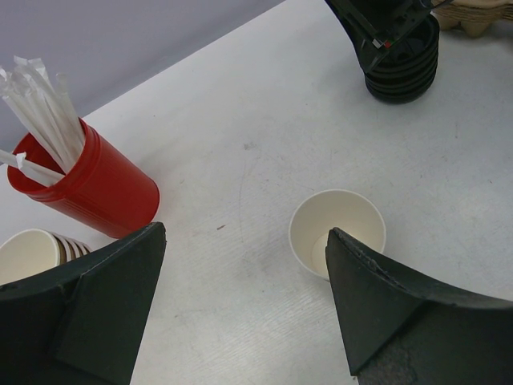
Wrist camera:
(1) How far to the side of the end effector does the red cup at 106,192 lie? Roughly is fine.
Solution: My estimate is 17 centimetres left.
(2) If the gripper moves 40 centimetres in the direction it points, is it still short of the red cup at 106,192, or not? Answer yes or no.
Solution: no
